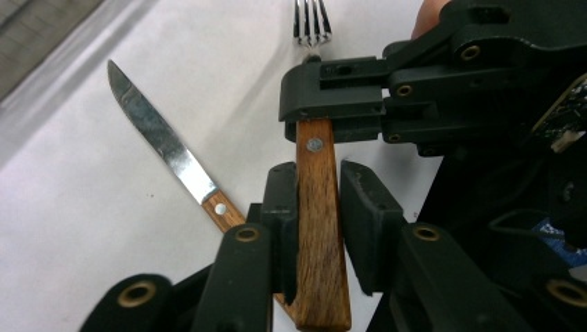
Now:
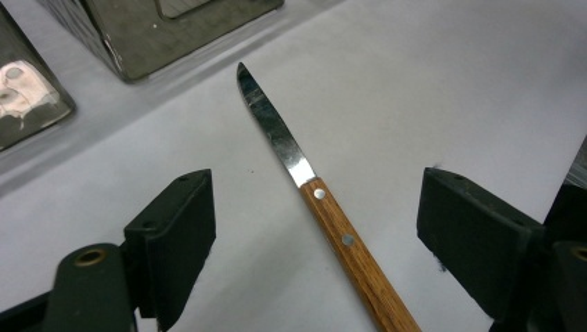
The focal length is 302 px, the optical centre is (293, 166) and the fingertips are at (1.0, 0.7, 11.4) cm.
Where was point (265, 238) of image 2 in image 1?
[178, 262]
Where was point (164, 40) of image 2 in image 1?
[3, 50]
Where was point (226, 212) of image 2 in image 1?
[136, 246]
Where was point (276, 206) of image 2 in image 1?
[183, 227]
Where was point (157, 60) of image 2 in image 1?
[3, 80]
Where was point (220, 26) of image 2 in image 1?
[70, 14]
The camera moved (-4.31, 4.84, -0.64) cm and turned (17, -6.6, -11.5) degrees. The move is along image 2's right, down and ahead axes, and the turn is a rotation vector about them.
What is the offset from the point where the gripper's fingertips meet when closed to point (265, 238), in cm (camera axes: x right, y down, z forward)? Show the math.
Same point in image 1: (178, 262)
Lens distortion: small
With the camera's turn undone = (178, 262) rotated by (-17, 6.6, 11.5) degrees = (176, 341)
Shift in y = 341 - 238 = 103 px
Pixels from centre = 341 - 166 = 175 px
Depth = (focal length * move down - pixels from centre * move ahead) / shift = (302 * 4.84 - 175 * (-0.64)) / 103 = (1461.68 - (-112)) / 103 = 1573.68 / 103 = 15.3 cm
Right of the camera = (x - centre x) * depth / focal length = (265 - 293) * 15.3 / 302 = -1.4 cm
Down from the camera = (y - centre y) * depth / focal length = (238 - 166) * 15.3 / 302 = 3.6 cm
Offset = (right, down, depth) - fingertips = (-1.4, 3.6, 15.3) - (1.0, 0.7, 11.4) = (-2.4, 2.9, 3.9) cm
Between the fingers? no
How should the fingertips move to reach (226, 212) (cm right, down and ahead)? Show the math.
Same point in image 1: (136, 246)
Lens distortion: small
With the camera's turn undone = (136, 246) rotated by (-17, 6.6, 11.5) degrees = (141, 311)
Shift in y = 311 - 212 = 99 px
Pixels from centre = 311 - 166 = 145 px
Depth = (focal length * move down - pixels from centre * move ahead) / shift = (302 * 4.84 - 145 * (-0.64)) / 99 = (1461.68 - (-92.8)) / 99 = 1554.48 / 99 = 15.7 cm
Right of the camera = (x - centre x) * depth / focal length = (226 - 293) * 15.7 / 302 = -3.5 cm
Down from the camera = (y - centre y) * depth / focal length = (212 - 166) * 15.7 / 302 = 2.4 cm
Offset = (right, down, depth) - fingertips = (-3.5, 2.4, 15.7) - (1.0, 0.7, 11.4) = (-4.5, 1.7, 4.3) cm
Between the fingers? no
